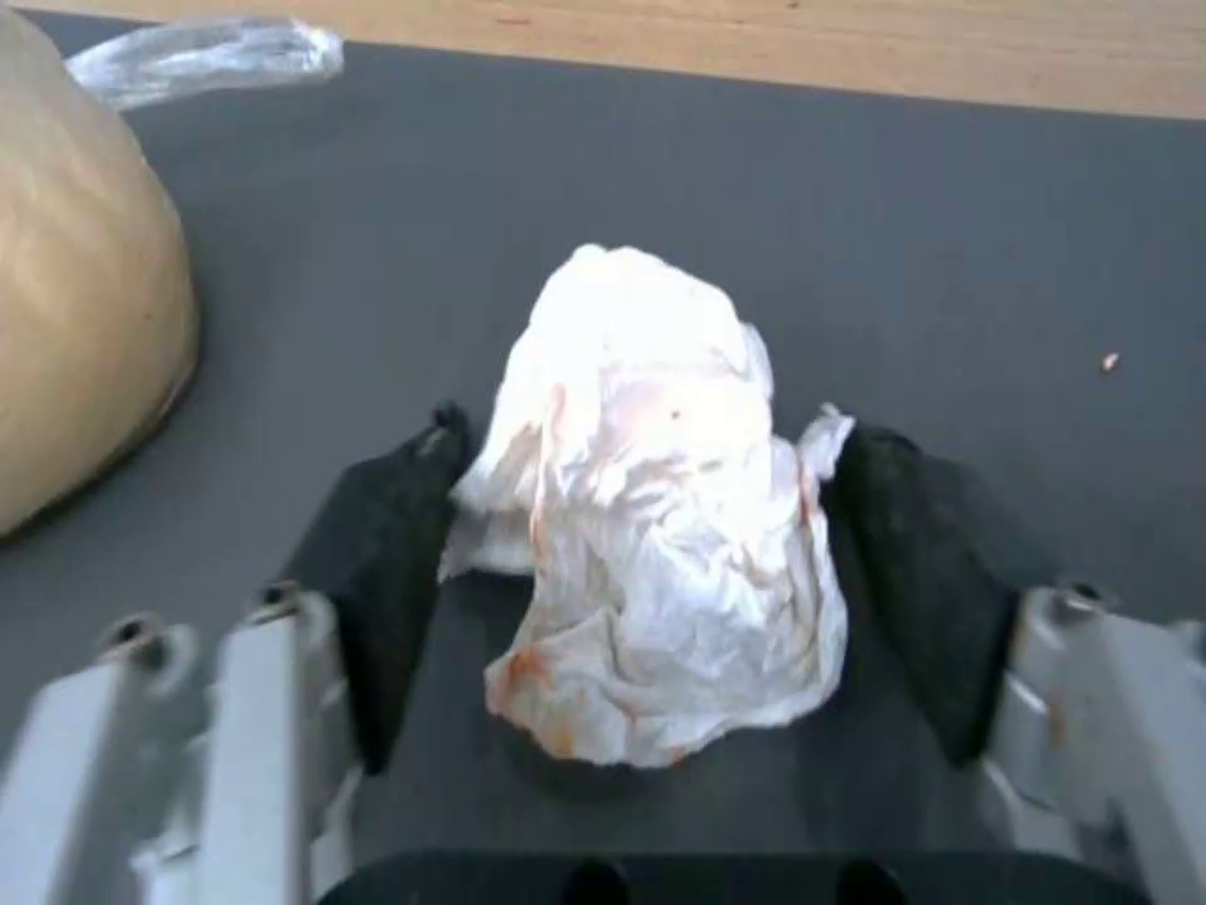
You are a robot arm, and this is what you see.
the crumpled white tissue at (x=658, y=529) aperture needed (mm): 58
